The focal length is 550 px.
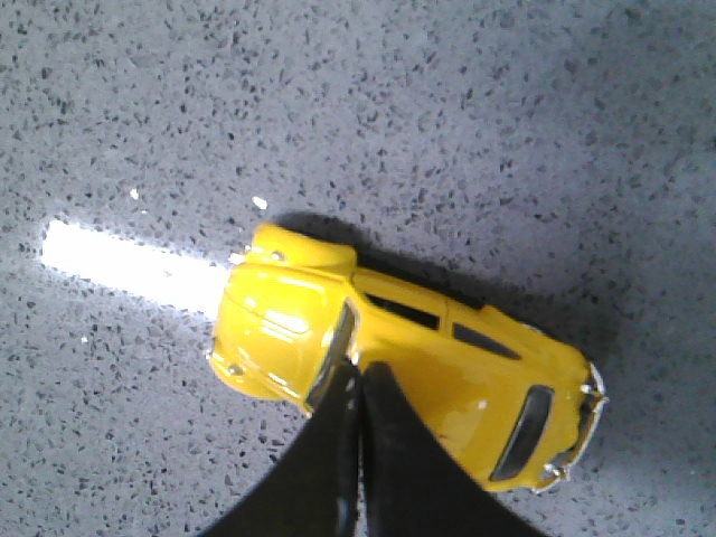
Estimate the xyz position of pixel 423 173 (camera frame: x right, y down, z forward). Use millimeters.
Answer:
(18, -24, 160)

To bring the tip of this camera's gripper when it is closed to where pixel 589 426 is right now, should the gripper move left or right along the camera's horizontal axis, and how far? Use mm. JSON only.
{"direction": "right", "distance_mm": 59}

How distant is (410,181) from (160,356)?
94 millimetres

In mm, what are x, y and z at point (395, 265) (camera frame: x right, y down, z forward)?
(10, 3, 163)

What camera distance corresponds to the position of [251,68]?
0.530 ft

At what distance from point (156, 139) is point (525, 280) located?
0.386 ft

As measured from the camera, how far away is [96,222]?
0.556 ft

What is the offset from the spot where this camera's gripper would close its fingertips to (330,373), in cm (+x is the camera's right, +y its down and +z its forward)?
(-0.8, -0.4, 1.5)

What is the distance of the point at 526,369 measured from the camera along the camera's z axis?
130 mm

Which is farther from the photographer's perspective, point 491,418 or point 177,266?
point 177,266

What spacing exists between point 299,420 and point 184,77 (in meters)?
0.109

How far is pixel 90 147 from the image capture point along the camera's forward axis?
0.550 feet

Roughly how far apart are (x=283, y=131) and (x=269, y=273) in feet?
0.155

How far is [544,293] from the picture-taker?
16.0 centimetres

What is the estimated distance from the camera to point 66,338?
174 mm

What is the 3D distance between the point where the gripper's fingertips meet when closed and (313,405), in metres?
0.023

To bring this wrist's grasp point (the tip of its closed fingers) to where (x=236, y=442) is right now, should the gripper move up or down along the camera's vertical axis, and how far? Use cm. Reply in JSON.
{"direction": "down", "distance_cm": 2.6}

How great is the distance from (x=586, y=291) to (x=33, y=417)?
0.579ft

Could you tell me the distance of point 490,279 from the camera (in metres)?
0.161

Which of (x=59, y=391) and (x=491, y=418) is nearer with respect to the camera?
(x=491, y=418)

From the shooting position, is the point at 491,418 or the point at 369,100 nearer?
the point at 491,418

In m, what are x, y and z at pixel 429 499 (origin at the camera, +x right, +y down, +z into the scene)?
(0.008, 0.030, 0.068)

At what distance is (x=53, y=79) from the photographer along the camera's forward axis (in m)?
0.167

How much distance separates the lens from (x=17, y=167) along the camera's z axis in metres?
0.170

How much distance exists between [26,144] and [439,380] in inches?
5.62
